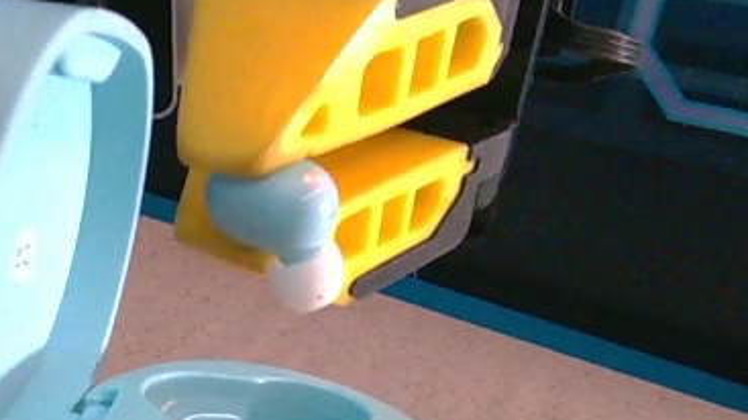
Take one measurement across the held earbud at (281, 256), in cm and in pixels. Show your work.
True size ~ 2.0 cm
Edges: (269, 179), (290, 308)
Size in the image = sqrt((290 - 269)**2 + (308 - 179)**2) = 131 px
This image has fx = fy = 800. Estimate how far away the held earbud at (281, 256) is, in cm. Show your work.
Depth = focal length * true size / size in the image = 800 * 2.0 / 131 = 12.2 cm
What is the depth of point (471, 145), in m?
0.16
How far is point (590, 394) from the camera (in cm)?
62.0
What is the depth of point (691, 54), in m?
0.61
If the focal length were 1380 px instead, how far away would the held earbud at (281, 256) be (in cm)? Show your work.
Depth = focal length * true size / size in the image = 1380 * 2.0 / 131 = 21.1 cm
